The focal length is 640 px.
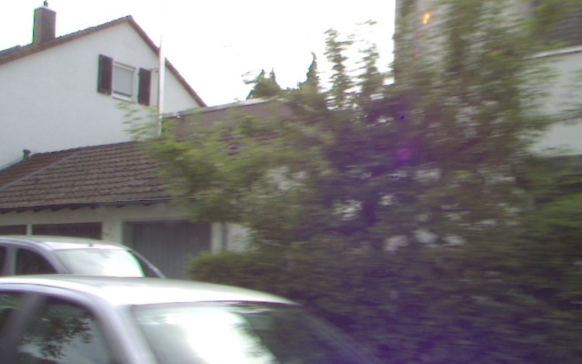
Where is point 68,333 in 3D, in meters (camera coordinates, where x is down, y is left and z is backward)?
(0.88, 1.32, -3.98)

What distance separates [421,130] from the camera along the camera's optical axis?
6327 millimetres

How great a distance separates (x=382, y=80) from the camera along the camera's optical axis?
508 centimetres

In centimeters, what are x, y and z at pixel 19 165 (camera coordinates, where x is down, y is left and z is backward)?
(-40, 759, -1928)

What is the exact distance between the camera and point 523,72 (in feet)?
16.4

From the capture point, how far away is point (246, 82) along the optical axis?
6347 millimetres

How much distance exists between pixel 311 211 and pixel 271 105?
3.55ft

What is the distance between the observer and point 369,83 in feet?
16.3

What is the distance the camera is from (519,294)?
4.89 m

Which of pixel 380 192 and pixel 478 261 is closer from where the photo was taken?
pixel 478 261

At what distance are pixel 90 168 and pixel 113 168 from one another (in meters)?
0.98

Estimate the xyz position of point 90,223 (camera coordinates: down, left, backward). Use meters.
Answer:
(0.80, 3.84, -12.94)

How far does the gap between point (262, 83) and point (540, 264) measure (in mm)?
3166

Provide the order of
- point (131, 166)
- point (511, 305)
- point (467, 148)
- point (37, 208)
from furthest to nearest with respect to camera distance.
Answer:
point (131, 166) → point (37, 208) → point (467, 148) → point (511, 305)

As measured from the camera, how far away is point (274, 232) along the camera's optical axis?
6070mm

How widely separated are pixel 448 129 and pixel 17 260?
5.95 m

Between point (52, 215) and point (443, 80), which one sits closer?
point (443, 80)

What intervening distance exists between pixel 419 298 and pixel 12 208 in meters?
11.2

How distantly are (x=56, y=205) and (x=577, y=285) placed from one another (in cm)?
1097

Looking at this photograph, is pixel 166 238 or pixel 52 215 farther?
pixel 52 215

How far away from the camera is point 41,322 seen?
276 cm

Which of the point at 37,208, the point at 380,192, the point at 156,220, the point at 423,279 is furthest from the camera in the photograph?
the point at 37,208

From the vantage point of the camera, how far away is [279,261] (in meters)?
5.92
